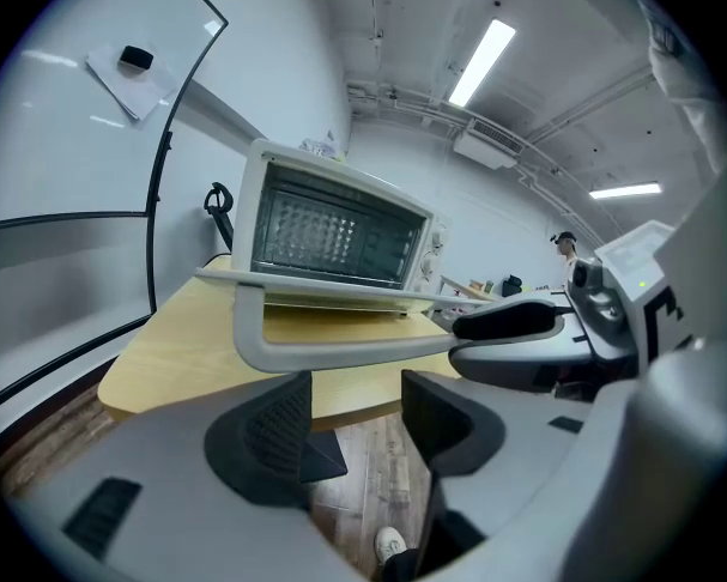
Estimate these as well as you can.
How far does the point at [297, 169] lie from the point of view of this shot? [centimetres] The depth is 22.6cm.
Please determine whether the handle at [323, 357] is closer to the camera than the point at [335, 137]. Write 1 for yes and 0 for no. 1
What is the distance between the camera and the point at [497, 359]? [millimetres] That's 100mm.
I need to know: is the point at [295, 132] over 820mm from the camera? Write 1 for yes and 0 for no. 1
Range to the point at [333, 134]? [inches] The point at [333, 134] sits about 78.8in away.
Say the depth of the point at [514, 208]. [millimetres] I'd estimate 2691mm.
